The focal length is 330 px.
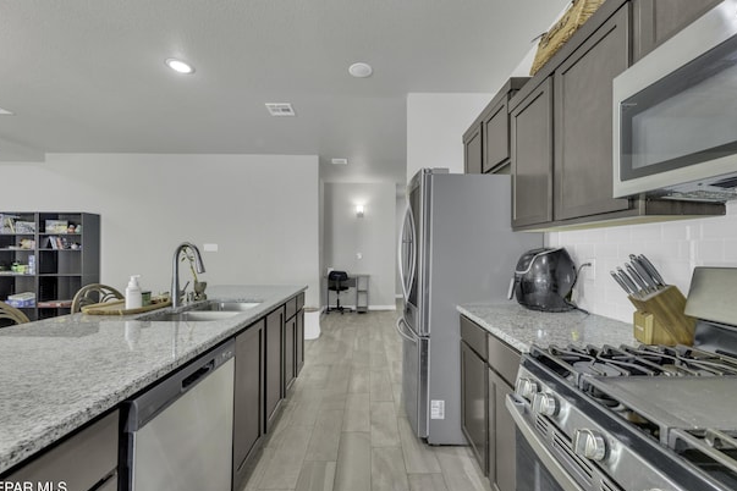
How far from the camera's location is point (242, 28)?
2.19 meters

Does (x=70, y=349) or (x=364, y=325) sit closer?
(x=70, y=349)

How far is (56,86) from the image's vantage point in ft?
9.93

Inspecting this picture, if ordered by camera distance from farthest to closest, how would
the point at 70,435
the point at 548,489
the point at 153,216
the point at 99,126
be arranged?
the point at 153,216 > the point at 99,126 > the point at 548,489 > the point at 70,435

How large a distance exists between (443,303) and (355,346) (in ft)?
8.66

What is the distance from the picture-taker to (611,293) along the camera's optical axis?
1636 mm

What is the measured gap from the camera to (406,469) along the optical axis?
1.89 m

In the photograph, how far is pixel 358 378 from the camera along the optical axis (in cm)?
328

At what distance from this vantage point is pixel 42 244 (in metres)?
4.83

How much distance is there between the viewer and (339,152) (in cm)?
495

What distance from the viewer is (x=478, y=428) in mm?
1773

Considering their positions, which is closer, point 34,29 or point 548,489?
point 548,489

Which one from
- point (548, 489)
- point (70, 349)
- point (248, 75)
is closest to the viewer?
point (548, 489)

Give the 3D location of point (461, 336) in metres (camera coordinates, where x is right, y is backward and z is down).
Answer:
(0.57, -2.04, 0.56)

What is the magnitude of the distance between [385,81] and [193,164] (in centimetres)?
366

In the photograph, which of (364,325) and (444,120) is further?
(364,325)

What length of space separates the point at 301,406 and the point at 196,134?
3.54 m

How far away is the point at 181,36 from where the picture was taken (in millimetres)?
2272

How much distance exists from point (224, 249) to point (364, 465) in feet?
13.5

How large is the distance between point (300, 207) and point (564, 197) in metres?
4.16

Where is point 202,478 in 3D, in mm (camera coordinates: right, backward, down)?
(-618, -1236, 867)

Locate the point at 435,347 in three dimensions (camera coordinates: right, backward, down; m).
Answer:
(0.43, -2.09, 0.64)

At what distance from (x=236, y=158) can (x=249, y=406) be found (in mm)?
4261
